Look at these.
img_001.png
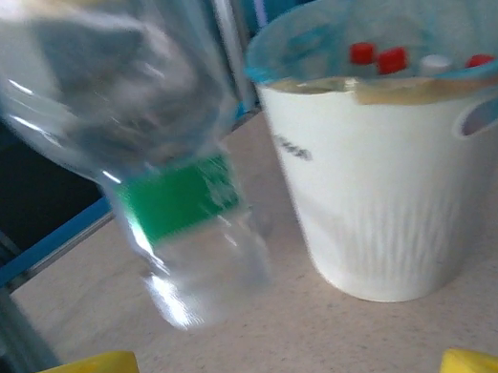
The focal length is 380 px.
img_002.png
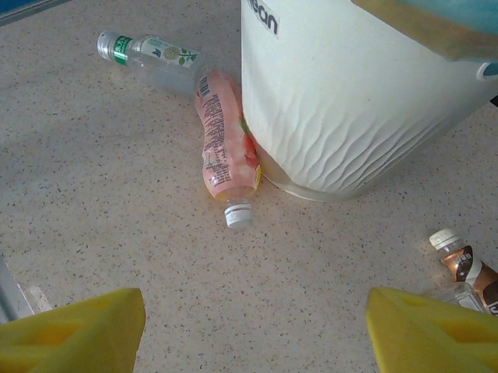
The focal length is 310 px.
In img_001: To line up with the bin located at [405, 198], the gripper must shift right.
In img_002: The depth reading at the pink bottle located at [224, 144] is 35.3 centimetres.
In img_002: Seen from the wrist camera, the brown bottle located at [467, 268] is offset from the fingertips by 24.7 centimetres right.
